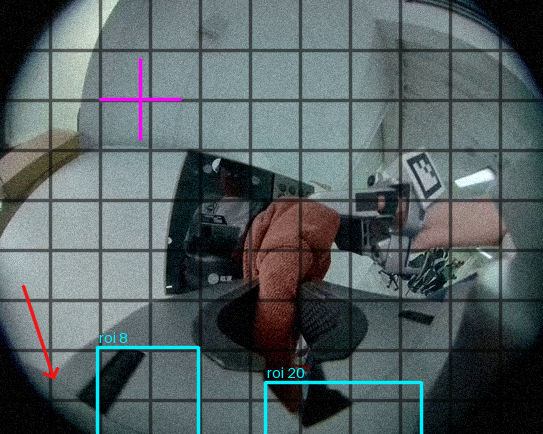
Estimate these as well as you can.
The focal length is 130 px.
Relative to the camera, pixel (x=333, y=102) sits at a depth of 685 millimetres.
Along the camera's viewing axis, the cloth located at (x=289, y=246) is 87 millimetres out.
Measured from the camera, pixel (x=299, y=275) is 81 millimetres away.
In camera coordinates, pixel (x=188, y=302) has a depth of 51 millimetres.
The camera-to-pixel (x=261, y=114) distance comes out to 521 millimetres.
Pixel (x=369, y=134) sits 1337 millimetres from the camera.
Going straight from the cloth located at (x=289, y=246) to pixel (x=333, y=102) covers 1098 millimetres.
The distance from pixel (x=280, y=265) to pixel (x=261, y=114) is 682 millimetres.
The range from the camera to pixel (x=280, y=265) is 81 millimetres.
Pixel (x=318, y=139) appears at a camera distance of 854 millimetres.
